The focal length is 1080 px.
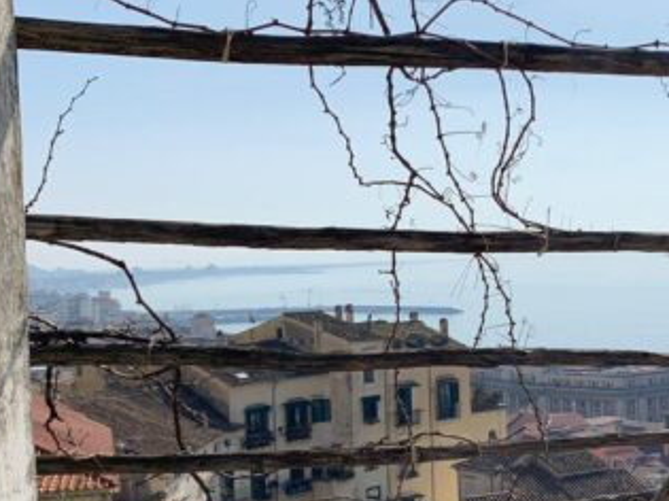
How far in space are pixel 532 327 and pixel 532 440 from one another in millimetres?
574

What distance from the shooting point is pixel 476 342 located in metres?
2.94

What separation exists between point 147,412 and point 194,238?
17.5 metres

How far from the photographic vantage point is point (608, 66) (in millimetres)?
2342

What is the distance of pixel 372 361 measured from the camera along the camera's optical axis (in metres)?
2.96

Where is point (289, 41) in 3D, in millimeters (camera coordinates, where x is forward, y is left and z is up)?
(2265, 85, 425)

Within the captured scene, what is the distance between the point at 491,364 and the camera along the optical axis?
9.64 feet

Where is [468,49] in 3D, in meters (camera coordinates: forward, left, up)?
(2.29, -0.29, 0.42)

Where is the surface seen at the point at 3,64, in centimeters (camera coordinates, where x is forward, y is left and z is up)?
(175, 50, 28)

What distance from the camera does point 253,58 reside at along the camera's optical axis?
229cm

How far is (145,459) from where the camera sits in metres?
3.09

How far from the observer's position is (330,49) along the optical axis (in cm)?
229

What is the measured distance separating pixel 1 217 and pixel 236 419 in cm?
2842

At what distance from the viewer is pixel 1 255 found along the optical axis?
1.73m

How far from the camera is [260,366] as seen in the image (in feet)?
9.51
